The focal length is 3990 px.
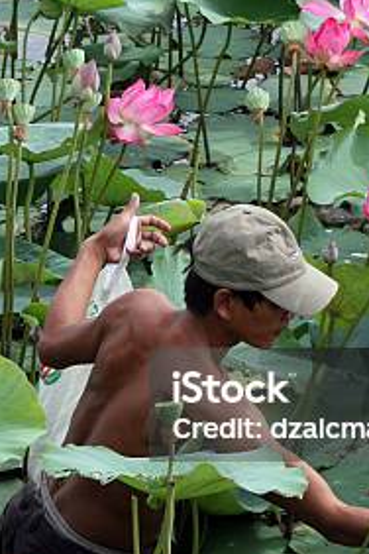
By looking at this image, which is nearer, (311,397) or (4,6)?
(311,397)

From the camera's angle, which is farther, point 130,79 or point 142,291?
point 130,79

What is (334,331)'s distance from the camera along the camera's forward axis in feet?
19.2

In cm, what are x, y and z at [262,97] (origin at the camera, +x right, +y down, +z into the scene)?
(13, -30, 656)

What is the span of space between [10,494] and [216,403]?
869 mm

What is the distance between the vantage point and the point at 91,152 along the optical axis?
22.3 feet

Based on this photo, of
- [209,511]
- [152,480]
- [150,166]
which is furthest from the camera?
[150,166]

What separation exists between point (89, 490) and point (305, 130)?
189 cm

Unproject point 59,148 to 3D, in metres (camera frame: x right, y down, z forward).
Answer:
(-0.19, -0.20, 6.16)

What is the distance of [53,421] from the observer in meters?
5.41

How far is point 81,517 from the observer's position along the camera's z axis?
5184mm

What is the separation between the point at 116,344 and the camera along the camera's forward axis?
16.6 feet

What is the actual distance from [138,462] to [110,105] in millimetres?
1755

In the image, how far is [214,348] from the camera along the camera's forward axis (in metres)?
5.02

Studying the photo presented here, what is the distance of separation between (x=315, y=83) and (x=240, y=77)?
0.47 m

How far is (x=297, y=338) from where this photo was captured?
234 inches

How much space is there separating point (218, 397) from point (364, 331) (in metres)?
0.95

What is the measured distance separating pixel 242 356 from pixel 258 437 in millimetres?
1120

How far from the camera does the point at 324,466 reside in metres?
5.83

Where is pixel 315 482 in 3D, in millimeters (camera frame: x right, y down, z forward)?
(164, 257, 5000)

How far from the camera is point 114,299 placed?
17.3 feet

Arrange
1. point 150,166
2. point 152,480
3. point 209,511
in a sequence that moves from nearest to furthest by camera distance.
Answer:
point 152,480
point 209,511
point 150,166

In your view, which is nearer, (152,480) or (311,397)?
(152,480)
